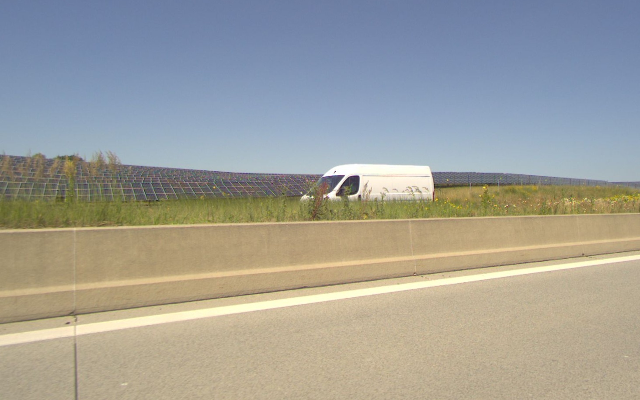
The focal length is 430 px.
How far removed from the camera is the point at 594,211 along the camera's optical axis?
34.0ft

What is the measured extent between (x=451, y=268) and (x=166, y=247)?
4814 millimetres

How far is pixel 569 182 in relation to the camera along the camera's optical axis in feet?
181

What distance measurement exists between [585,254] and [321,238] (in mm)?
6487

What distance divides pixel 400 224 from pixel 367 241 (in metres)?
0.76

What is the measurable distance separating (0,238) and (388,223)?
5.18 meters

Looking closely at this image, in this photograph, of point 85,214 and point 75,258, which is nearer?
point 75,258

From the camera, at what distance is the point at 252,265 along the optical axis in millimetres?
5864

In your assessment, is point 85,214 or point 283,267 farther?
point 283,267

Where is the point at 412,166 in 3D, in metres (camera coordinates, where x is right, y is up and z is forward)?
(3.83, 1.34, 17.85)

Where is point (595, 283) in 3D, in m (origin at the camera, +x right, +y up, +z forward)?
(4.18, -1.22, 6.53)

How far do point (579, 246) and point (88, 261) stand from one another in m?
9.87

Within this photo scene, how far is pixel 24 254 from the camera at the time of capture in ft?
15.3

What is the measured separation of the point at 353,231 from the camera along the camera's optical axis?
679 centimetres

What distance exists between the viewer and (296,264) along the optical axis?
6.26 metres

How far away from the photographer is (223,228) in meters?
5.73

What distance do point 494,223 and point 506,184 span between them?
43.4 metres

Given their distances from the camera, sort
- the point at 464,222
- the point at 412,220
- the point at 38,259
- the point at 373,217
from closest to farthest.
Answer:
the point at 38,259, the point at 373,217, the point at 412,220, the point at 464,222

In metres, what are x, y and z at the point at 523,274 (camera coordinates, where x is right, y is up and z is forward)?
(3.36, -1.19, 7.12)

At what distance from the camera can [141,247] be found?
5.25 m

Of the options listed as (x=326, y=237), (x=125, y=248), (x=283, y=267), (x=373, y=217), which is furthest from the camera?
(x=373, y=217)

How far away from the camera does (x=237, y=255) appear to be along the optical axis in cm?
580
